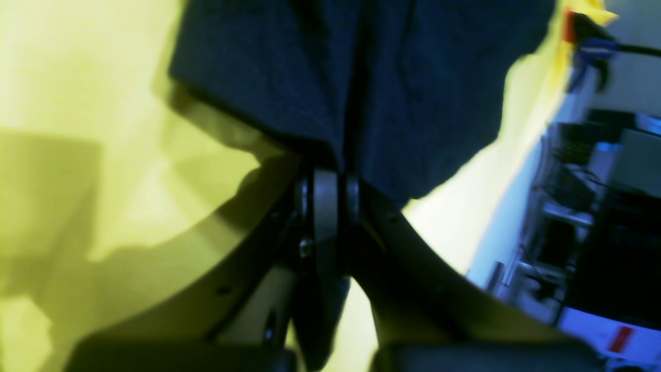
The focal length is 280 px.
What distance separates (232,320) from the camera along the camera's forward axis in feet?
0.166

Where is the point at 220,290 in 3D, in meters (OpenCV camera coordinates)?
(-0.022, 0.021, 0.057)

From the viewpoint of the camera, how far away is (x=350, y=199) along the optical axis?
9.4cm

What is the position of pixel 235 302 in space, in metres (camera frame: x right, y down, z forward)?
(-0.018, 0.022, 0.054)

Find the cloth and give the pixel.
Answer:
(423, 77)

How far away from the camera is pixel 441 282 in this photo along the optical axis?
0.196 ft

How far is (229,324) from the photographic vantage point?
49 millimetres

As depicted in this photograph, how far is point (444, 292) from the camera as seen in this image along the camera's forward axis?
5.7 cm

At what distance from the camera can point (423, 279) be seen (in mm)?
60

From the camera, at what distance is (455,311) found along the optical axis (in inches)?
2.06

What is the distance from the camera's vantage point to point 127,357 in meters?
0.037
